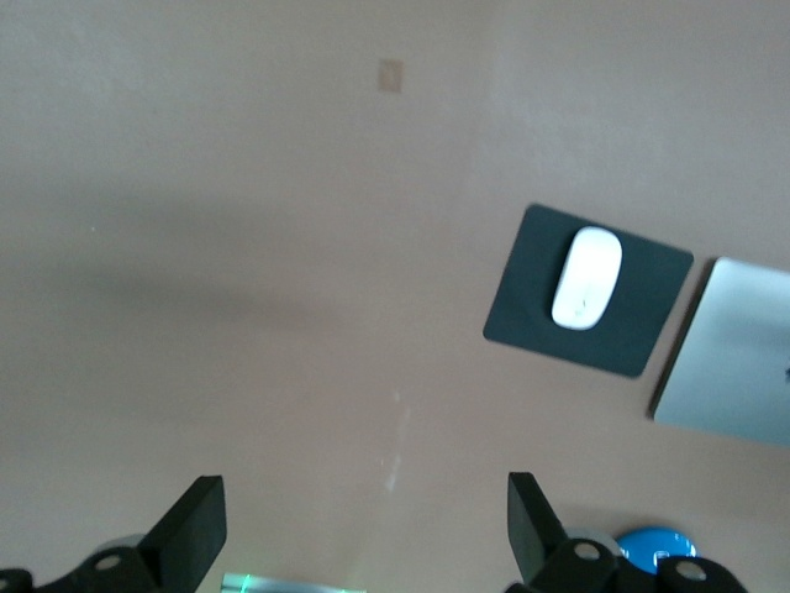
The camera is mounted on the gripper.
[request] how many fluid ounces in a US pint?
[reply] 16 US fluid ounces
[request] Along the tool's pointing axis, how far past the tip is the mouse near [588, 279]?
[reply] 360 millimeters
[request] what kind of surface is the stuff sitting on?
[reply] A plain, smooth greyish-beige surface
[request] Should the hand be moved left or right to match up with the mouse near [588, 279]?
[reply] right
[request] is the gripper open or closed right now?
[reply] Open, jaws spread apart
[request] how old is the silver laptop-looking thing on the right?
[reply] Can't tell its age from a photo.
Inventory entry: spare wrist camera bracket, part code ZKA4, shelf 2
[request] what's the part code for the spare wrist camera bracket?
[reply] The part code is ZKA4.
